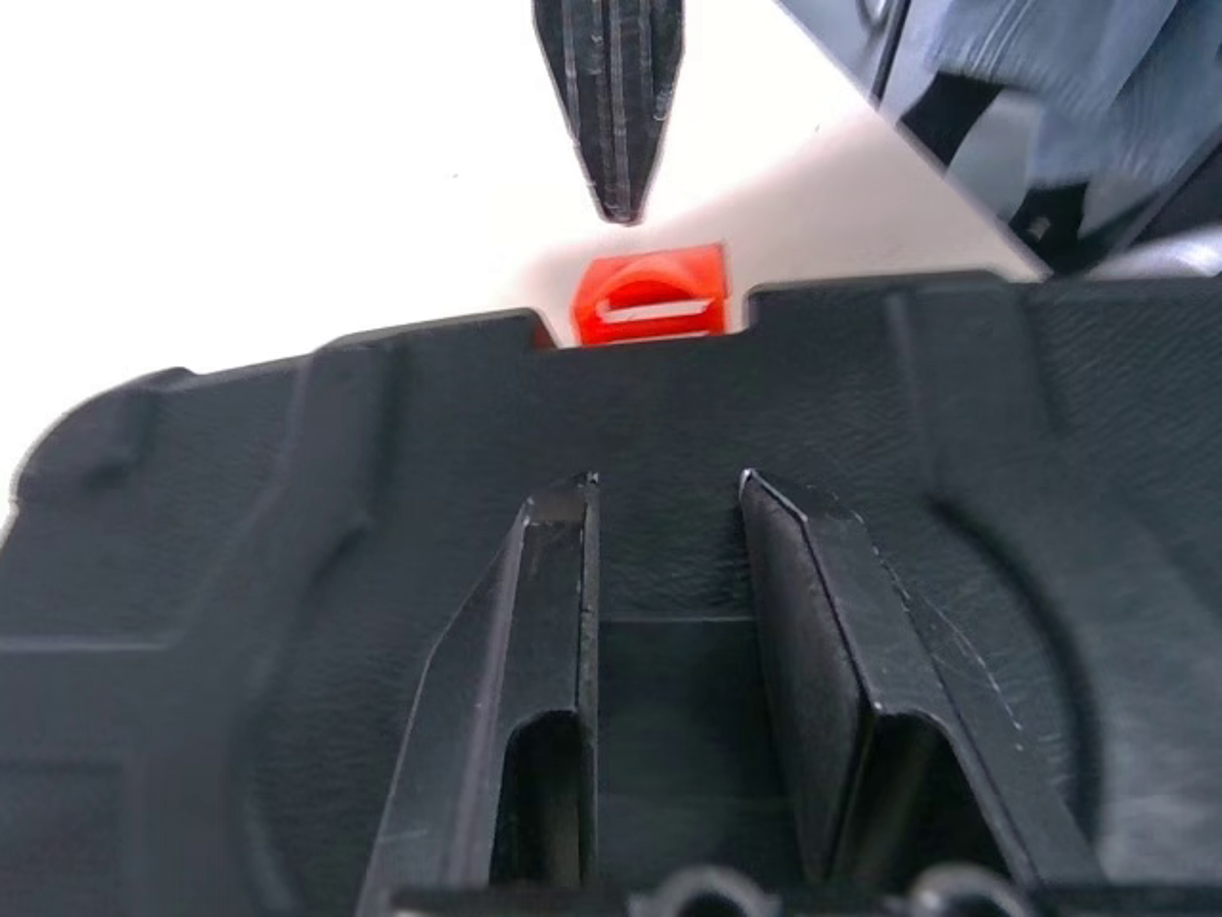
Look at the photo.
Input: How long is the latch in reality?
Output: 28 mm
